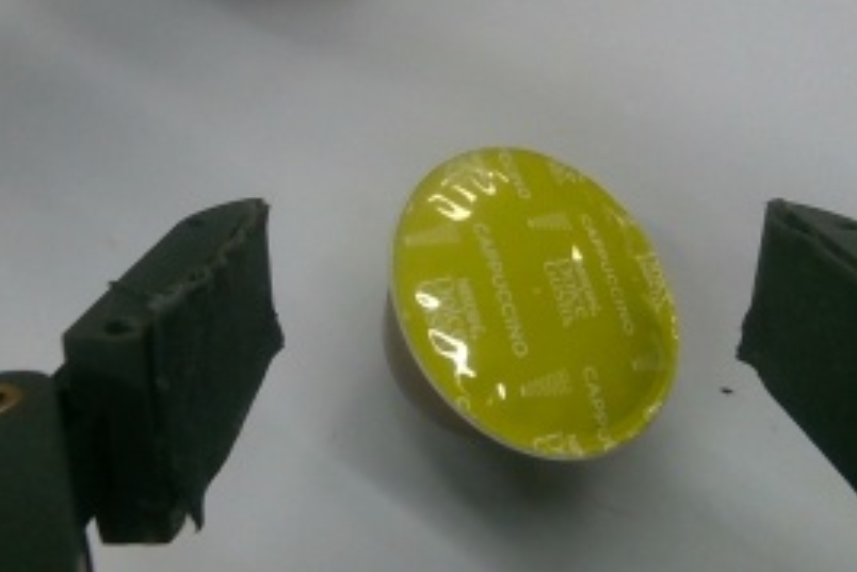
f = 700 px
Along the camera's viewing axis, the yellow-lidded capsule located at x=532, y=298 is 0.115 m out.
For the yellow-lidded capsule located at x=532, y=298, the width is 0.055 m.
